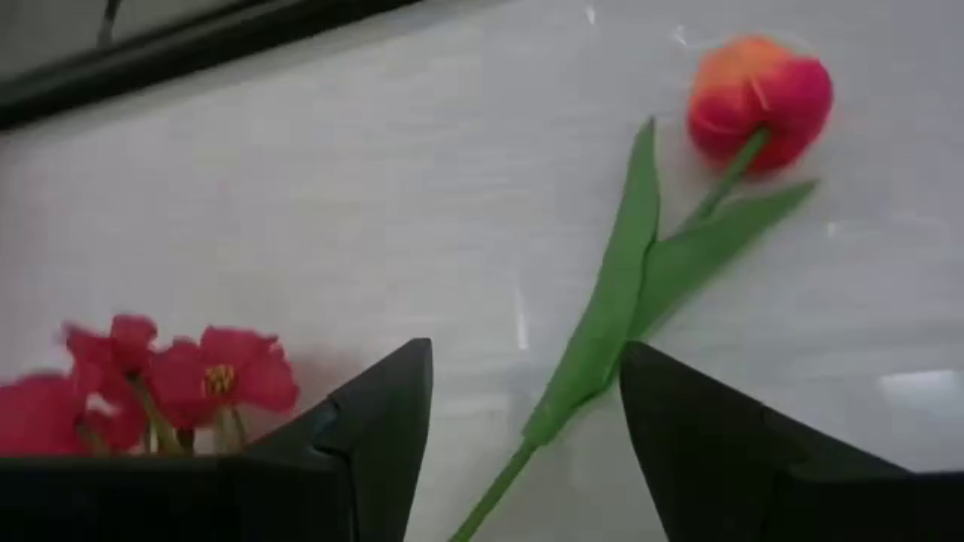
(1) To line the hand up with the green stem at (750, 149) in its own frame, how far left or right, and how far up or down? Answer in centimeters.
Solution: right by 6.2; up by 4.1
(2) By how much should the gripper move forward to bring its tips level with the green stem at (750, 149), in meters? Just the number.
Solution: 0.039
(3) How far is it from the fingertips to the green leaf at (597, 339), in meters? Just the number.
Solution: 0.032
